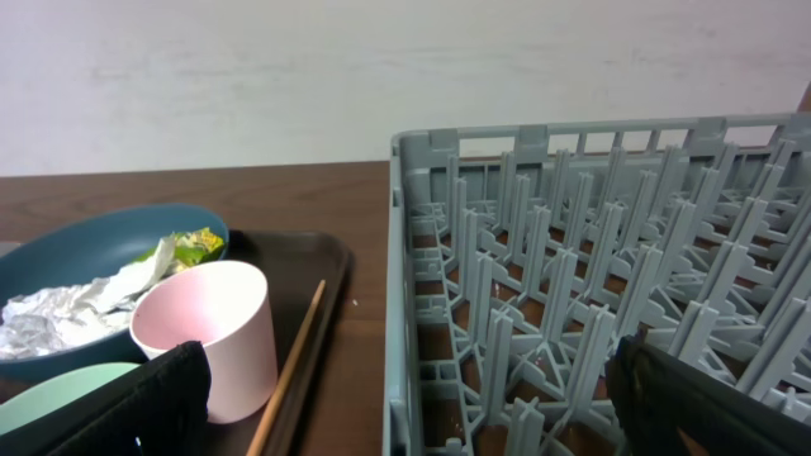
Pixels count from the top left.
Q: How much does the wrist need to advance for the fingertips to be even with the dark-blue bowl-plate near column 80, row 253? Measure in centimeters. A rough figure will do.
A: 27 cm.
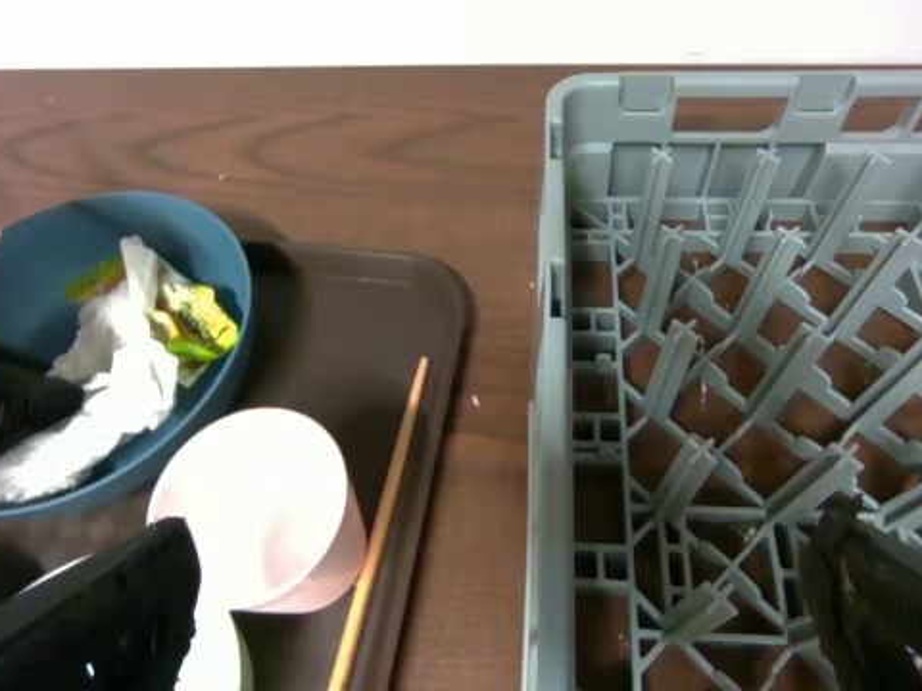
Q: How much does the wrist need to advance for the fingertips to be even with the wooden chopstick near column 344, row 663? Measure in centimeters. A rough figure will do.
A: 12 cm.
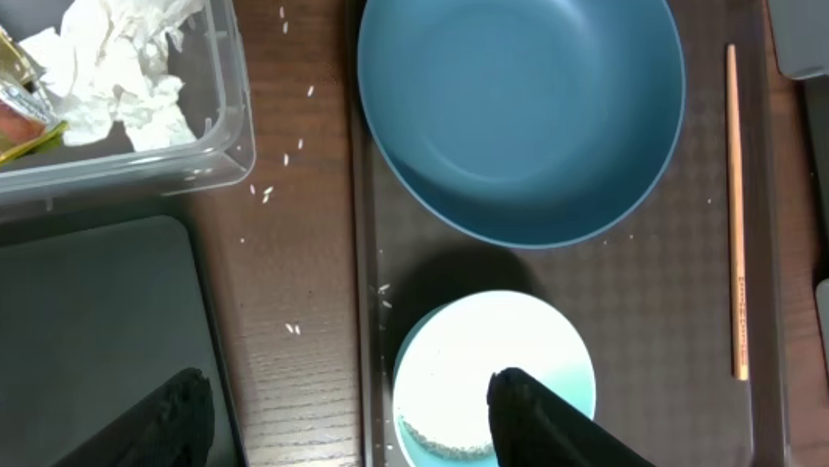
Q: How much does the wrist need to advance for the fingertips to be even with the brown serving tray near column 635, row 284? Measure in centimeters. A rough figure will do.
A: 22 cm.
